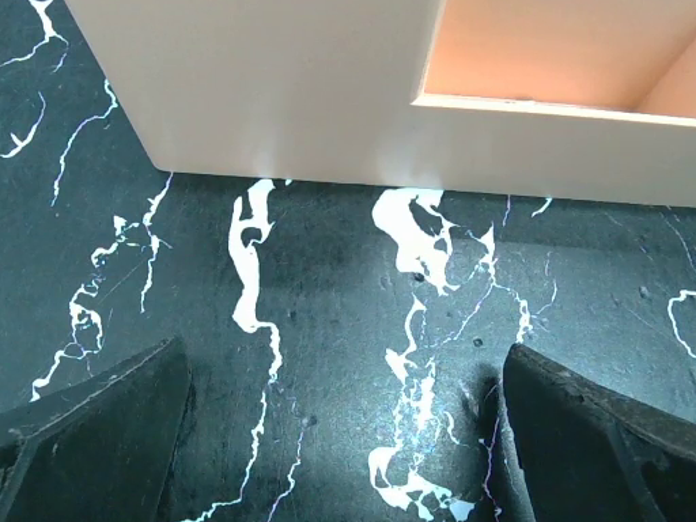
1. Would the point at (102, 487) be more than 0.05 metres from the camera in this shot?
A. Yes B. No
A.
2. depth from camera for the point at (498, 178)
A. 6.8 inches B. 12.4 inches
A.
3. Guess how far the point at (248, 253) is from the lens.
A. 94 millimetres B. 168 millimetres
B.
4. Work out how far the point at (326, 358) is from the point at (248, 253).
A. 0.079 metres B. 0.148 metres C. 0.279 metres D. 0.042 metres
D.
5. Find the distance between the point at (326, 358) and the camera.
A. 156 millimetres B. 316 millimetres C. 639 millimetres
A.
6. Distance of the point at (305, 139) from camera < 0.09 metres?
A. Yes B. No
B.
